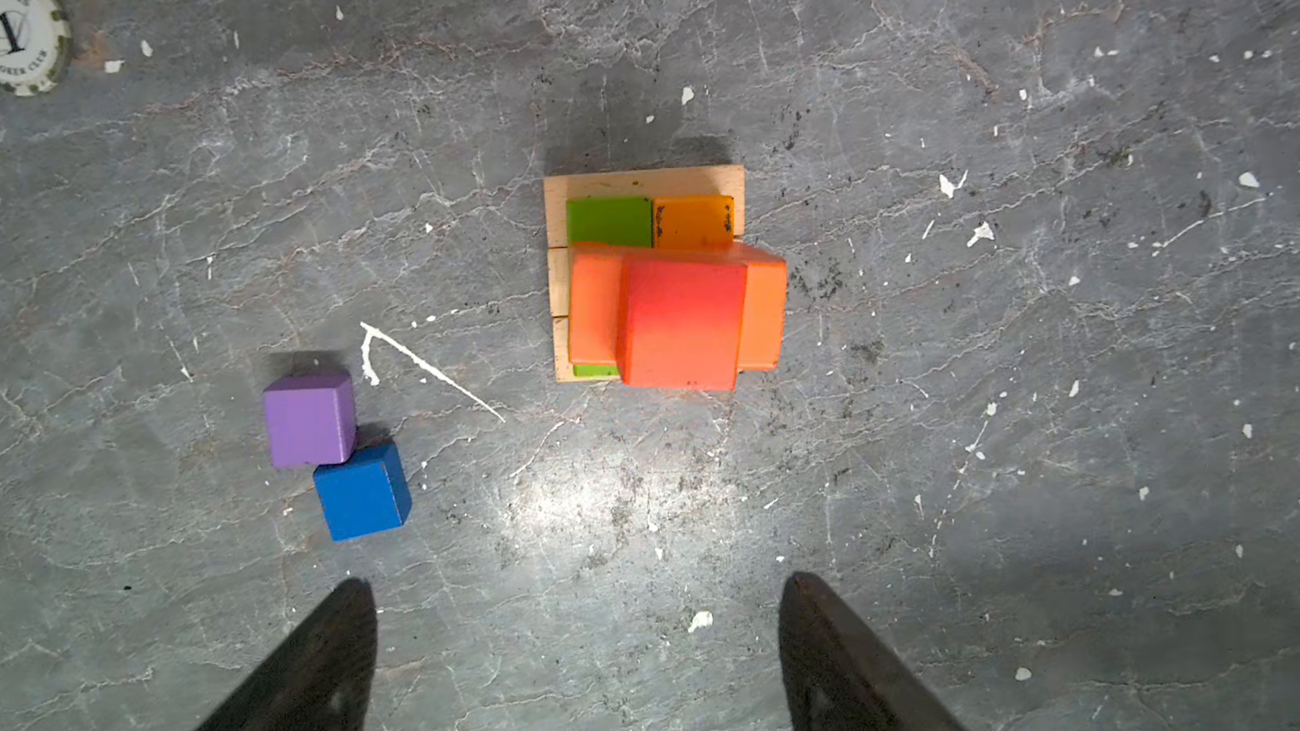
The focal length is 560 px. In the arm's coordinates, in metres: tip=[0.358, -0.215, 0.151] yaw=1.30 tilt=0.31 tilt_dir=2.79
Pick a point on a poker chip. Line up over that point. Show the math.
Poker chip: pixel (12, 32)
Where the gripper would land: (565, 381)
Gap right in the picture ≈ -0.199 m
Gap up in the picture ≈ 0.122 m
Picture right, in the arm's axes = (cos(yaw), sin(yaw)) = (cos(1.30), sin(1.30)) = (0.267, 0.964)
Picture up, in the arm's axes = (-sin(yaw), cos(yaw)) = (-0.964, 0.267)
Move = gap right × picture right + gap up × picture up = -0.199 × (0.267, 0.964) + 0.122 × (-0.964, 0.267) = (-0.171, -0.159) m
Goal = tip + move = (0.358, -0.215) + (-0.171, -0.159) = (0.187, -0.374) m
Length of the move = √((-0.171)² + (-0.159)²) = 0.233 m
Lined up already (within 0.02 m)? 0.233 ≥ 0.02, so no
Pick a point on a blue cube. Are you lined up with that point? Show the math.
Blue cube: pixel (361, 493)
Where the gripper would land: (565, 381)
Gap right in the picture ≈ -0.082 m
Gap up in the picture ≈ -0.044 m
Picture right, in the arm's axes = (cos(yaw), sin(yaw)) = (cos(1.30), sin(1.30)) = (0.267, 0.964)
Picture up, in the arm's axes = (-sin(yaw), cos(yaw)) = (-0.964, 0.267)
Move = gap right × picture right + gap up × picture up = -0.082 × (0.267, 0.964) + (-0.044) × (-0.964, 0.267) = (0.021, -0.091) m
Goal = tip + move = (0.358, -0.215) + (0.021, -0.091) = (0.379, -0.306) m
Length of the move = √(0.021² + (-0.091)²) = 0.093 m
Lined up (within 0.02 m)? 0.093 ≥ 0.02, so no
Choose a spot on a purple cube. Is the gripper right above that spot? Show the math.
Purple cube: pixel (307, 418)
Where the gripper would land: (565, 381)
Gap right in the picture ≈ -0.101 m
Gap up in the picture ≈ -0.014 m
Picture right, in the arm's axes = (cos(yaw), sin(yaw)) = (cos(1.30), sin(1.30)) = (0.267, 0.964)
Picture up, in the arm's axes = (-sin(yaw), cos(yaw)) = (-0.964, 0.267)
Move = gap right × picture right + gap up × picture up = -0.101 × (0.267, 0.964) + (-0.014) × (-0.964, 0.267) = (-0.013, -0.101) m
Goal = tip + move = (0.358, -0.215) + (-0.013, -0.101) = (0.345, -0.316) m
Length of the move = √((-0.013)² + (-0.101)²) = 0.102 m
Lined up (within 0.02 m)? 0.102 ≥ 0.02, so no
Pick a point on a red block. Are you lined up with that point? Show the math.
Red block: pixel (682, 318)
Where the gripper would land: (565, 381)
Gap right in the picture ≈ 0.028 m
Gap up in the picture ≈ 0.038 m
Picture right, in the arm's axes = (cos(yaw), sin(yaw)) = (cos(1.30), sin(1.30)) = (0.267, 0.964)
Picture up, in the arm's axes = (-sin(yaw), cos(yaw)) = (-0.964, 0.267)
Move = gap right × picture right + gap up × picture up = 0.028 × (0.267, 0.964) + 0.038 × (-0.964, 0.267) = (-0.029, 0.037) m
Goal = tip + move = (0.358, -0.215) + (-0.029, 0.037) = (0.329, -0.178) m
Length of the move = √((-0.029)² + 0.037²) = 0.047 m
Lined up (within 0.02 m)? 0.047 ≥ 0.02, so no
